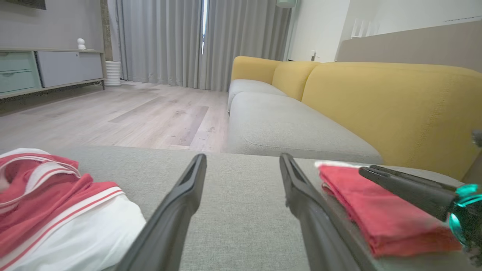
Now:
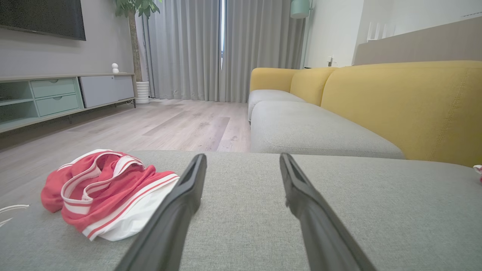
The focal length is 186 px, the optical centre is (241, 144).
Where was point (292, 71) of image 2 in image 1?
[275, 62]
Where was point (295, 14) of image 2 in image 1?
[282, 3]
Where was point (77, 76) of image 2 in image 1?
[34, 50]
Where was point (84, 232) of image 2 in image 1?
out of view
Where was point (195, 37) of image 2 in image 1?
[174, 17]
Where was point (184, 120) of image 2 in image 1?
[158, 107]
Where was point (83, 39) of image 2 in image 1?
[43, 8]
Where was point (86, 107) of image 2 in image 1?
[44, 87]
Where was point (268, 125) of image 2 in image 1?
[246, 119]
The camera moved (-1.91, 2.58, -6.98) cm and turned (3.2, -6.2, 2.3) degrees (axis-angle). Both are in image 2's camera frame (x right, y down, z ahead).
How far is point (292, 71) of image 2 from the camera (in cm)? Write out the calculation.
In image 1: (275, 62)
Lens distortion: small
Without the rotation = (275, 62) rotated by (-3.2, 6.2, -2.3) degrees = (292, 71)
Shift in x = 292 - 292 = 0 px, too small to triangulate
Depth: about 273.0 cm
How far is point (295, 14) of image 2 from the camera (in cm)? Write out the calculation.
In image 1: (282, 3)
Lens distortion: small
Without the rotation = (282, 3) rotated by (-3.2, 6.2, -2.3) degrees = (296, 13)
Shift in x = 296 - 295 = 1 px, too small to triangulate
Depth: about 283.4 cm
